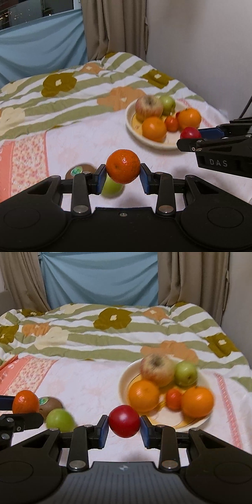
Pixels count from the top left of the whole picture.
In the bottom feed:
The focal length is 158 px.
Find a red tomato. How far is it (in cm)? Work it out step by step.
Pixel: (124, 423)
Edges: (112, 409), (136, 433)
Size in the image = √((136 − 112)² + (433 − 409)²) = 34 px
Real size ≈ 3.0 cm
Distance from the camera = focal length × real size ÷ size in the image = 158 × 3.0 ÷ 34 = 13.9 cm
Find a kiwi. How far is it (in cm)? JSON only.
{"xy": [51, 404], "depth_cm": 27.9}
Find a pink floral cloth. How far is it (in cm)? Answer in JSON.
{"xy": [86, 383], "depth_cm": 36.4}
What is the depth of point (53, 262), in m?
1.121
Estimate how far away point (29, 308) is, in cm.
133.0
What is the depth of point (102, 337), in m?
0.849
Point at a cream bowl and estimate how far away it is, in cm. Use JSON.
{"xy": [194, 423], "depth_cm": 24.8}
